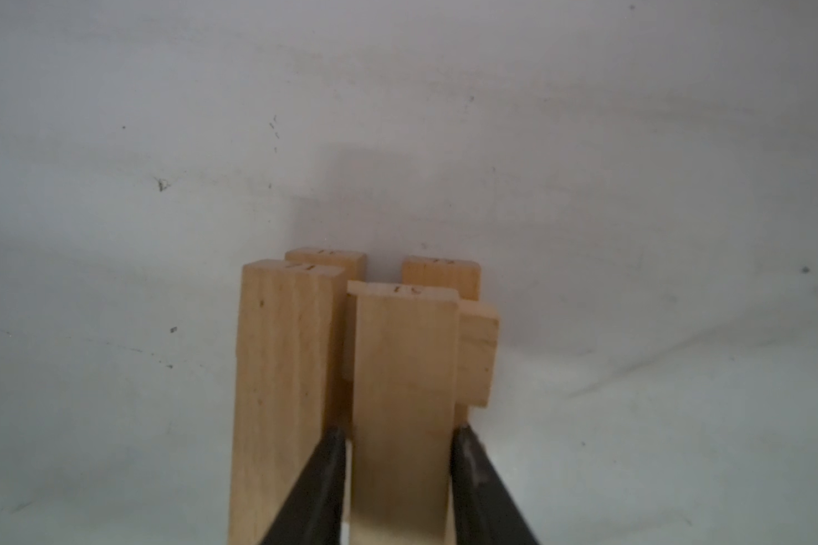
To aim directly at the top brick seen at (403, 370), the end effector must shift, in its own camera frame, up.
